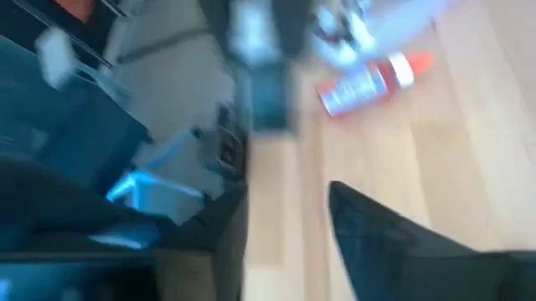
Getting the TCP in line with the red bottle located at [368, 84] takes 9.3 cm right and 2.2 cm up.
Ignoring sideways offset, the red bottle located at [368, 84] is ahead of the fingertips along the tool axis by 19.0 cm.
